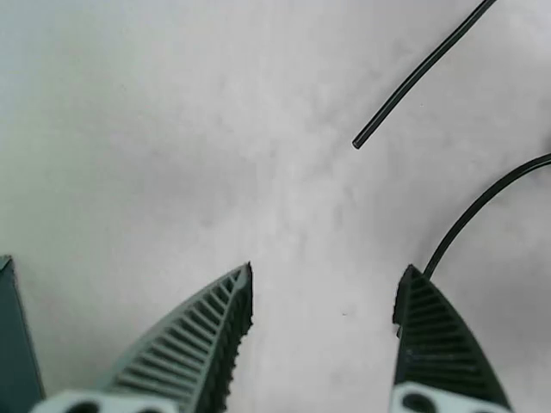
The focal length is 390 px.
### Report the point-to-point distance between the surface at (432, 366) and the surface at (509, 385).
around 0.149 metres

### distance camera the surface at (275, 92)
around 0.191 metres

### How far would I have to move to get from the surface at (122, 214) to the surface at (331, 240) in a straight line?
around 0.109 metres

